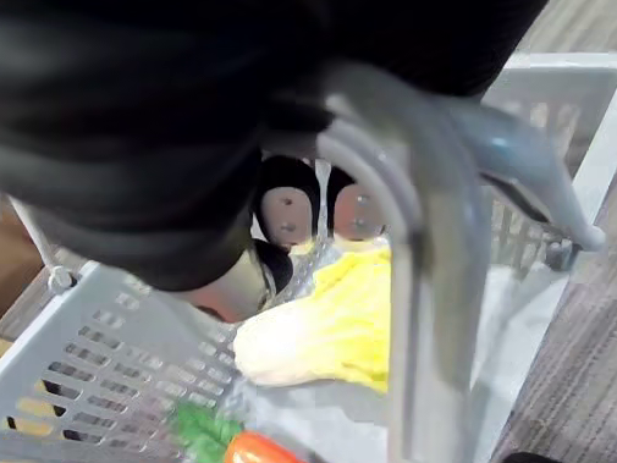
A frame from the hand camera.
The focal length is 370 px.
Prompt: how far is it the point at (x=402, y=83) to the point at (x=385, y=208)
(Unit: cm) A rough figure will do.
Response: About 2 centimeters

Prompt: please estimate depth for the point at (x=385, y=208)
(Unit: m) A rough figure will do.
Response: About 0.06 meters

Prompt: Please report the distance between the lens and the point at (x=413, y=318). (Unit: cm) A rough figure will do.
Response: About 7 centimeters

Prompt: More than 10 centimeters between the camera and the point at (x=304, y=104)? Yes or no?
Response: No

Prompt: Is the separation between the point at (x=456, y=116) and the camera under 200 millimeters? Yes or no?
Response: Yes

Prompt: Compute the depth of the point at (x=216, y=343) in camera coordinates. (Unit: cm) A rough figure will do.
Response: About 35 centimeters

